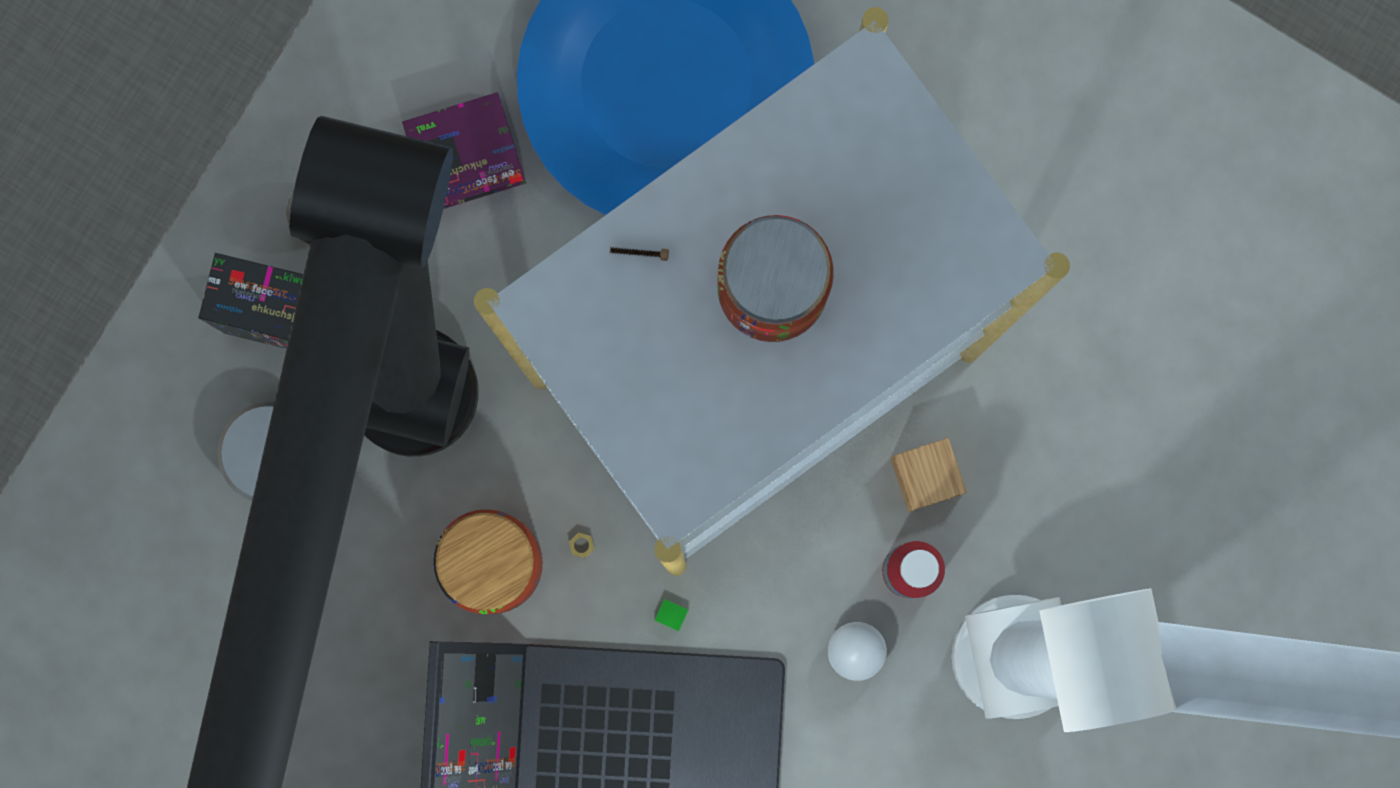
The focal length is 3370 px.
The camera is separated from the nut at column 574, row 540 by 2.82 meters.
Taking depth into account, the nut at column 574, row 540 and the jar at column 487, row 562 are 0.12 meters apart.
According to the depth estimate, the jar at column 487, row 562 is 2.73 meters from the camera.
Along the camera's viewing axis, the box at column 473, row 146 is 2.83 meters out.
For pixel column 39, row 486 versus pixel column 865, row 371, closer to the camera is pixel column 865, row 371.
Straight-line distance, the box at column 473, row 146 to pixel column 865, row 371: 0.78 meters.
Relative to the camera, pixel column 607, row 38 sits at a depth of 2.86 meters.
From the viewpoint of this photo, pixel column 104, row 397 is 2.84 meters away.
